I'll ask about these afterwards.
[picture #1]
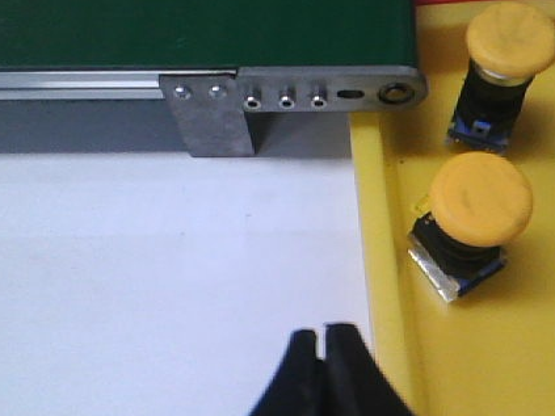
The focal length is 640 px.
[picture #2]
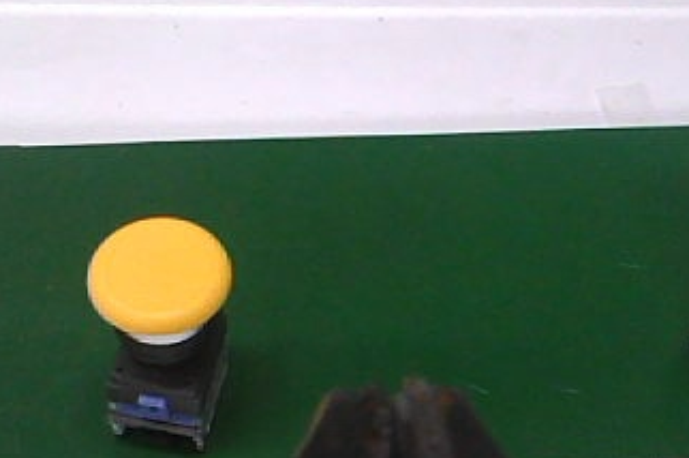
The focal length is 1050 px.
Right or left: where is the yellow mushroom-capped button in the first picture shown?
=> right
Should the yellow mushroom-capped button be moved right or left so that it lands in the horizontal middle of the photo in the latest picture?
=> right
